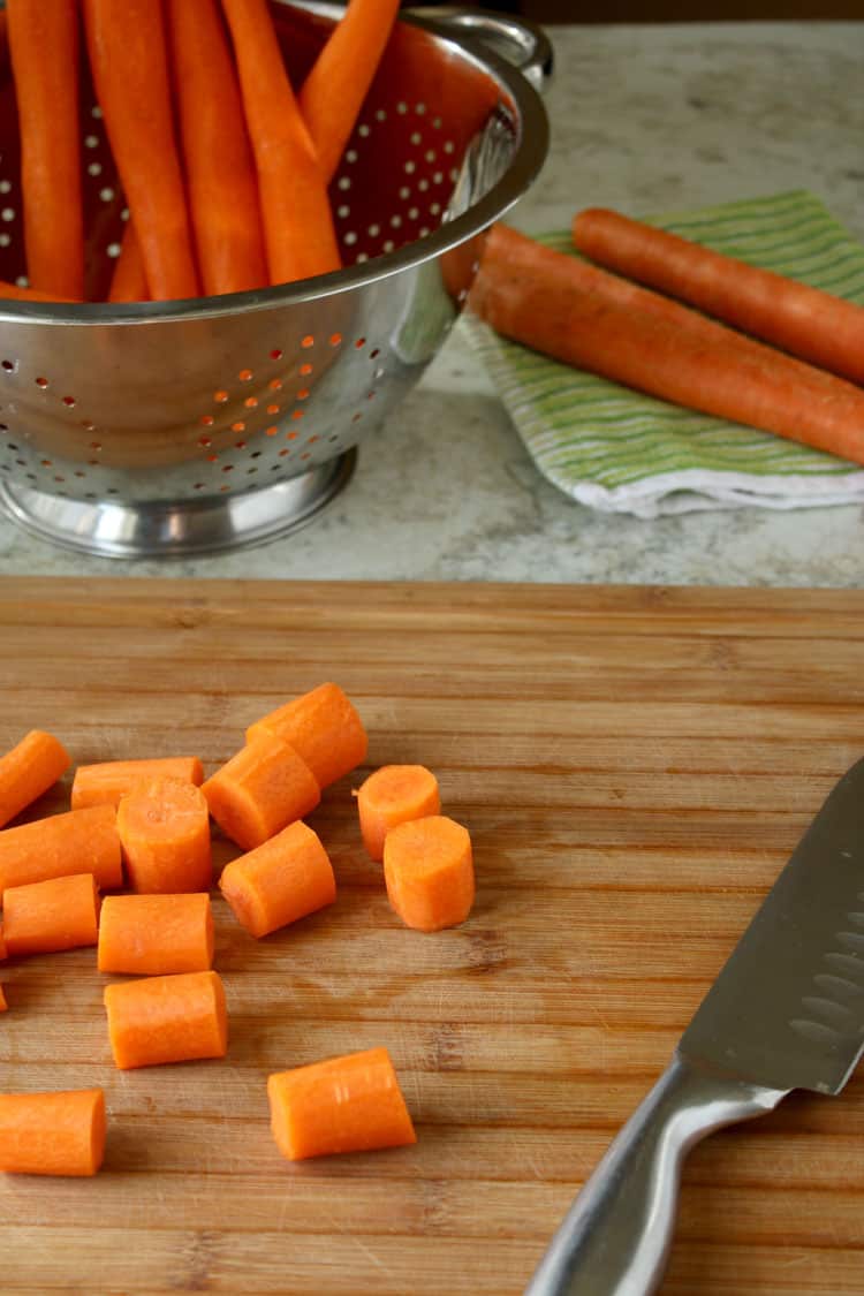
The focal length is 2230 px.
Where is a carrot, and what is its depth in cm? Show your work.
Position in the image: (339, 1107)
Endpoints: (271, 1113), (404, 1100)
Size in pixels = √((404 − 271)² + (1113 − 1100)²) = 134 px
True size ≈ 3.6 cm
Distance = focal length × true size ÷ size in pixels = 2230 × 3.6 ÷ 134 = 59.9 cm
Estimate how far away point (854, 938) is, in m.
0.64
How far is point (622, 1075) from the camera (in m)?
0.63
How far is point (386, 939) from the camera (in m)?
0.67
